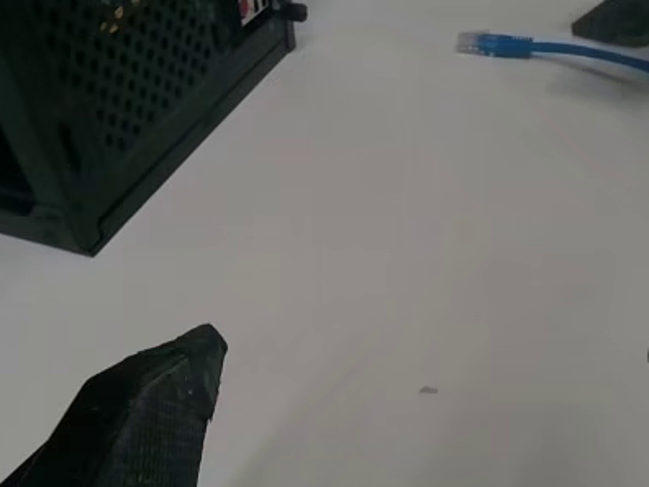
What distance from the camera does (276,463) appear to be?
0.170m

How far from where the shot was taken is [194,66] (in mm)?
280

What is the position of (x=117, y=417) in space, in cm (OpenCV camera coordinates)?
(-2.2, 1.9, 7.1)

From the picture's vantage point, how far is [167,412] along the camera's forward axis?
0.082 metres

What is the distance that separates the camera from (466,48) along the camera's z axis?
1.130 ft

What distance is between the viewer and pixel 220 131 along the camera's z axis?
11.92 inches

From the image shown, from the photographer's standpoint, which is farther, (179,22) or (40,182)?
(179,22)

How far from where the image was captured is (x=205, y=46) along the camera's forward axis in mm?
286

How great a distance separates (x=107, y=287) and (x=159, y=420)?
16.2 centimetres

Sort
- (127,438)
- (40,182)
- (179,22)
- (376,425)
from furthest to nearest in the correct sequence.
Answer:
(179,22) → (40,182) → (376,425) → (127,438)

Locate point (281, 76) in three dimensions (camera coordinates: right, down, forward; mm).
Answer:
(-21, -84, 338)

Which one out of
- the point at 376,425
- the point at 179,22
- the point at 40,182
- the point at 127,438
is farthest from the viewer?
the point at 179,22

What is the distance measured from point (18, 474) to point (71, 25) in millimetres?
179

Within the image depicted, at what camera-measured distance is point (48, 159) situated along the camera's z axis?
0.214m

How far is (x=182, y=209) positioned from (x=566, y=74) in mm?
196

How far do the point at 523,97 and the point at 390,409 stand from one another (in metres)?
0.186

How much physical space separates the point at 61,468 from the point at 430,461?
12.0 cm

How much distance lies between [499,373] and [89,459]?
0.469 ft

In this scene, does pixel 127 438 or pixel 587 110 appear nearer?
pixel 127 438

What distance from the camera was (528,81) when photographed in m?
0.315

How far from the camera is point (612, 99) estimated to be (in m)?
0.298

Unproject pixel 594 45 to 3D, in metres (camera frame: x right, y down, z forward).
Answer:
(0.140, -0.104, 0.333)

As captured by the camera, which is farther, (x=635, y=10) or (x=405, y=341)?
(x=635, y=10)
